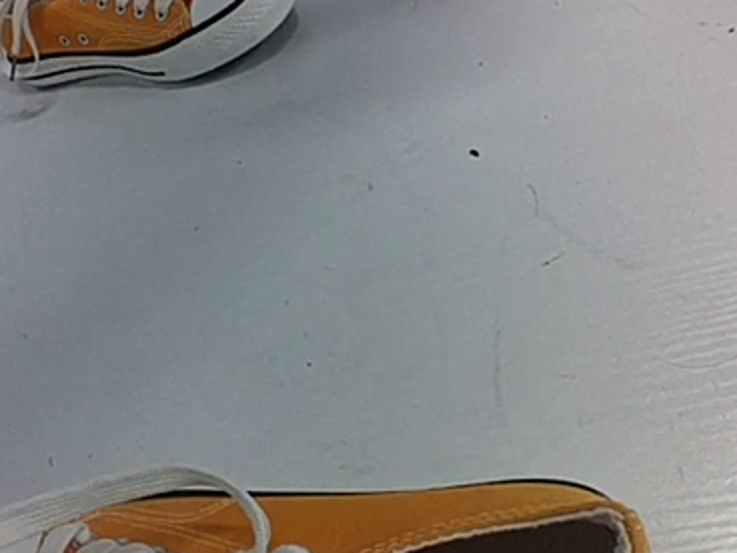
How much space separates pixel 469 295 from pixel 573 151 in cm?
8.0

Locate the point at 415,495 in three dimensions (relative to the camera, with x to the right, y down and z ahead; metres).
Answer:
(0.014, 0.064, 0.192)

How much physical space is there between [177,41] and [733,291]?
31.5 centimetres

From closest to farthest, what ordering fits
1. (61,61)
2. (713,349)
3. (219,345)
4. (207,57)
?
(713,349), (219,345), (207,57), (61,61)

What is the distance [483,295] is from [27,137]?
1.149 feet

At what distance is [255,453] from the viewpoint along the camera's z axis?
258 mm

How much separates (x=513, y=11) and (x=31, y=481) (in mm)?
339

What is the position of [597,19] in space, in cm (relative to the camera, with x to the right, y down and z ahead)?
(11.8, -12.8, 31.6)

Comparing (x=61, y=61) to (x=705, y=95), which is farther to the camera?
(x=61, y=61)

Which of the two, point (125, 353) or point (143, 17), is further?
point (143, 17)

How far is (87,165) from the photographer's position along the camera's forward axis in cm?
39.0

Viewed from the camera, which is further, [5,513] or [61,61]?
[61,61]

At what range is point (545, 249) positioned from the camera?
263 millimetres

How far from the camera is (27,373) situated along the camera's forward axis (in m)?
0.320

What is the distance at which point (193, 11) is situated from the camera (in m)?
0.359

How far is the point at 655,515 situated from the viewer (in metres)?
0.201

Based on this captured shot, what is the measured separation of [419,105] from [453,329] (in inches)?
4.78

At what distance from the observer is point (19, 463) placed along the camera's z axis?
0.955 feet

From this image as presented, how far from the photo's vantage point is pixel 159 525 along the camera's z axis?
20.8cm

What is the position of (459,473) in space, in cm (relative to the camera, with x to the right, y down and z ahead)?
(3.2, 6.8, 23.0)

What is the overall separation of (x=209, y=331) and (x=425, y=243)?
102mm

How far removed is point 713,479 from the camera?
0.655ft

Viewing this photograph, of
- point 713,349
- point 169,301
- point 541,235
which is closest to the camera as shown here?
point 713,349
